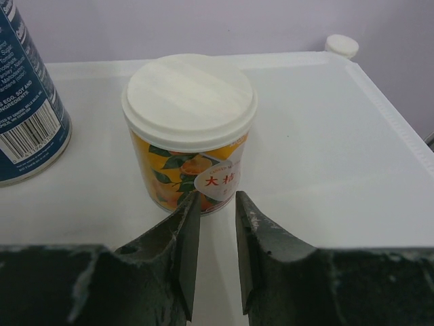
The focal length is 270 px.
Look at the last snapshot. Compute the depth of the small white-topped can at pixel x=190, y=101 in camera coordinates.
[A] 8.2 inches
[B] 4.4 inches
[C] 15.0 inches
B
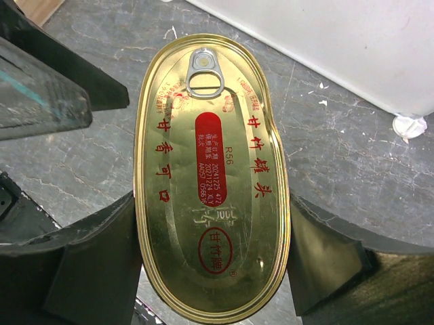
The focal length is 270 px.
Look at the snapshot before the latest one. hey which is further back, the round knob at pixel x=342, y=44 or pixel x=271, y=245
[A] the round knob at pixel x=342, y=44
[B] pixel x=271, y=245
A
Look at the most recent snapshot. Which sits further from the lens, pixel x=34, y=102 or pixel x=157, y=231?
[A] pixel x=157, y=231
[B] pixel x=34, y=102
A
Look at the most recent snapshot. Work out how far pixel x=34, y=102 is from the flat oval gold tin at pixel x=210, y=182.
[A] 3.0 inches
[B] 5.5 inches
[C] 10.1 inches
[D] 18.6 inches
A
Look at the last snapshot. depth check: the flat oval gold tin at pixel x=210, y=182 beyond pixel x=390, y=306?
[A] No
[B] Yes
B
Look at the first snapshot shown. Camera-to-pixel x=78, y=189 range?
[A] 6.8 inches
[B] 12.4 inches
A
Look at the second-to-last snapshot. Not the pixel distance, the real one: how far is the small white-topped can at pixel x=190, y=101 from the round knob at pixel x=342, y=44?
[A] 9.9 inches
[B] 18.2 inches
A
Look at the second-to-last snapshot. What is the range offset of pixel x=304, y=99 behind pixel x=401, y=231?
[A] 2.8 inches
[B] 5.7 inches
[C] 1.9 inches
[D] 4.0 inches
A
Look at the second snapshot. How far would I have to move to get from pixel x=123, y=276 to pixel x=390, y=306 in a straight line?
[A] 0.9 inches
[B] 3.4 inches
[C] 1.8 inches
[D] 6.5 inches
B
